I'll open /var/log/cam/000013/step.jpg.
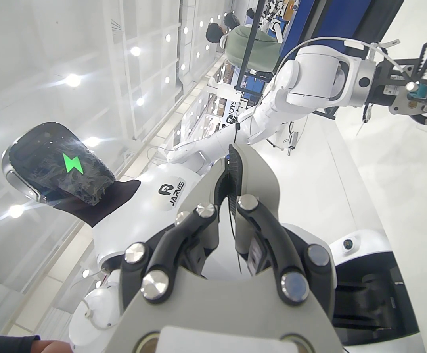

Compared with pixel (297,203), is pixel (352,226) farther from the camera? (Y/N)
N
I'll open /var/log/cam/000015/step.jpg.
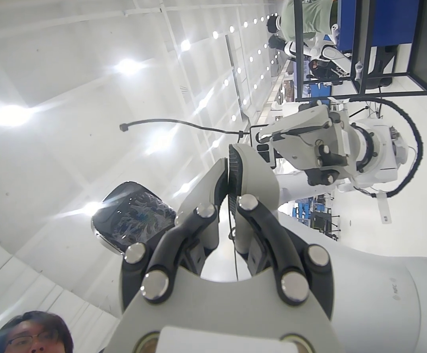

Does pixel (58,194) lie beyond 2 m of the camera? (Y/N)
Y
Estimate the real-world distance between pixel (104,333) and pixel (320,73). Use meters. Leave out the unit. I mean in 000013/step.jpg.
0.571
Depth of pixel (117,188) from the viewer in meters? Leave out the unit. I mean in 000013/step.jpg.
0.501
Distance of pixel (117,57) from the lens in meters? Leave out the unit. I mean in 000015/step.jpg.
3.360
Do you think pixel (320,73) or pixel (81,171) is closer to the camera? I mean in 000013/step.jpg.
pixel (320,73)
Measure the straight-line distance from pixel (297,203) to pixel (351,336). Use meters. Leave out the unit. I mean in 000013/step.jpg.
1.503
